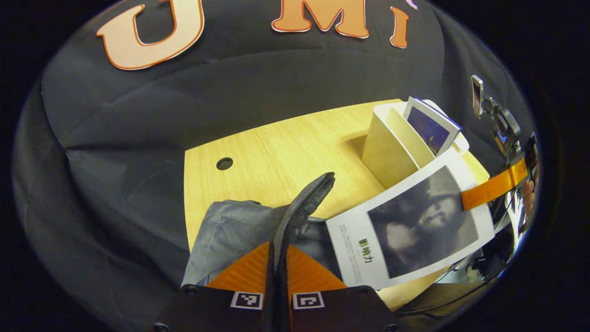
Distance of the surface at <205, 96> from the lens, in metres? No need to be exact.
0.47
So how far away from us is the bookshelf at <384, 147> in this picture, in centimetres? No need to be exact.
44
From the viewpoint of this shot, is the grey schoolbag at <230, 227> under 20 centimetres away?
No
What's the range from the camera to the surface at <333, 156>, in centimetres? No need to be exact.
58
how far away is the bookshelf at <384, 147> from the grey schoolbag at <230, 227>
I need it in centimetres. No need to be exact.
45
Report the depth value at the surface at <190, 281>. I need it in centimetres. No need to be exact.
24
